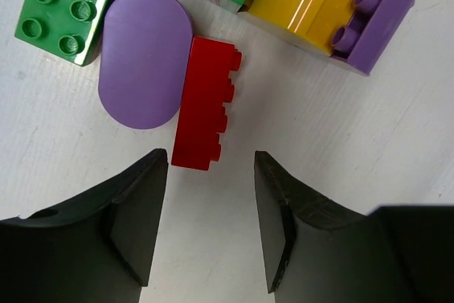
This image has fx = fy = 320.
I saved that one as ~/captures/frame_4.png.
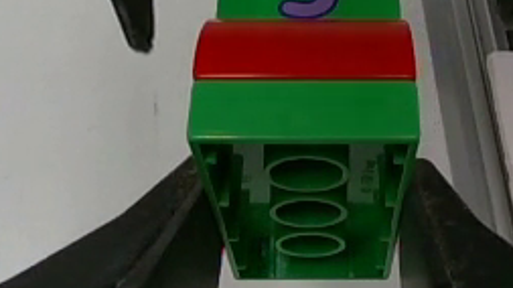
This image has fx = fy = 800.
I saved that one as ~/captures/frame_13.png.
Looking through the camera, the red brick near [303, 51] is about 11.8 cm away.
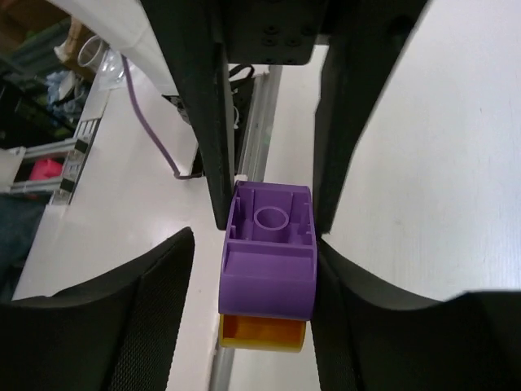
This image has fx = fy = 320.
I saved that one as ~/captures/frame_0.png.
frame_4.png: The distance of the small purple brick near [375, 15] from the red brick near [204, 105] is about 8.0 cm.
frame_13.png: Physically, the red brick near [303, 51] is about 3.2 cm in length.
